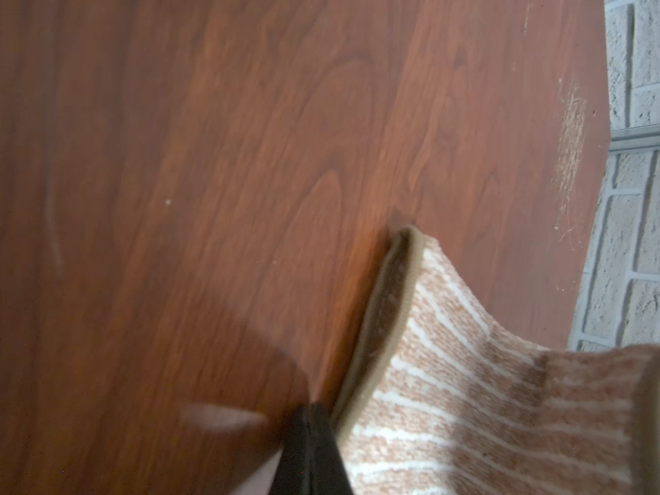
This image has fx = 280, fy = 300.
Prompt: In this picture, how far from the camera is the point at (128,323)?
1. 119 mm
2. 57 mm
Response: 2.

Prompt: What is the depth value of the point at (601,316)?
1. 157 mm
2. 291 mm
3. 541 mm
Response: 3.

Prompt: Depth reading at the point at (630,206)?
1. 1202 mm
2. 563 mm
3. 5482 mm
4. 2567 mm
Response: 2.

Prompt: From the camera's point of view, is the point at (595,114) more than 600 mm away?
1. No
2. Yes
Response: 1.

Prompt: distance between the point at (601,316) and the point at (595,114)?
1. 351 mm
2. 671 mm
Response: 1.

